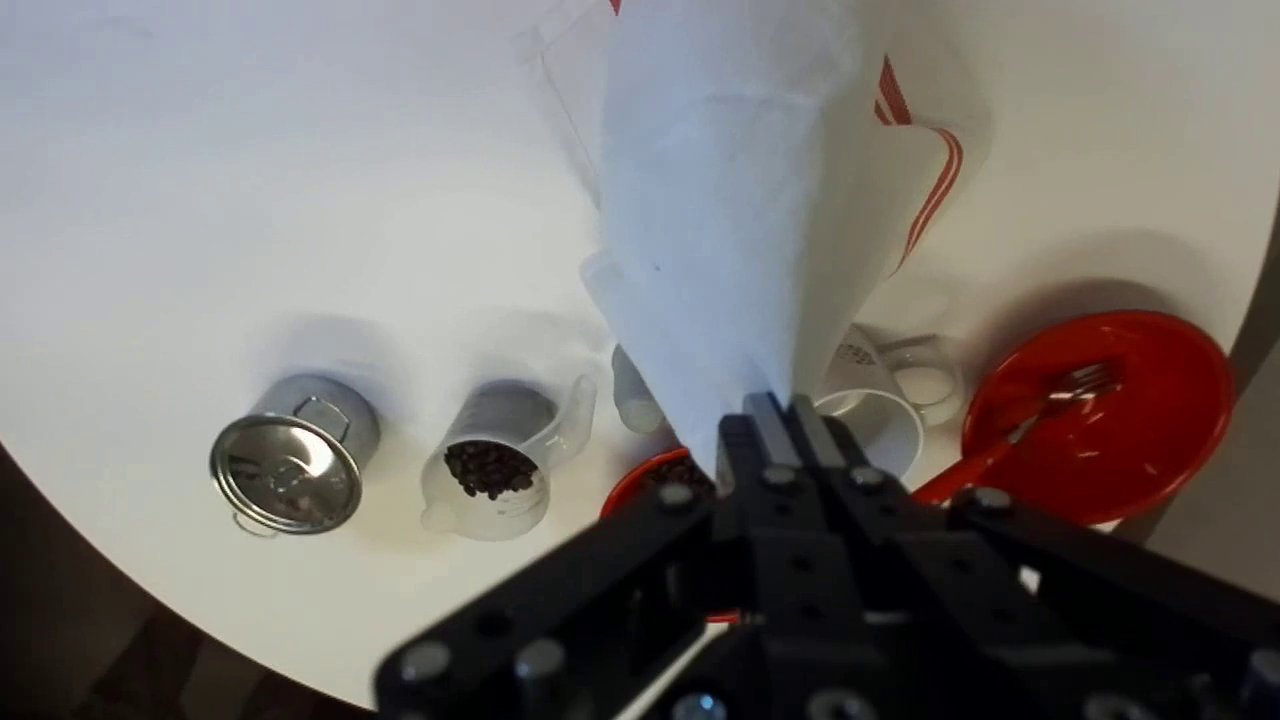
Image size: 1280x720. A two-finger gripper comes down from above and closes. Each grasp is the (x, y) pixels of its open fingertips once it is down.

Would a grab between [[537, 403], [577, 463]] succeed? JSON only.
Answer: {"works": true}

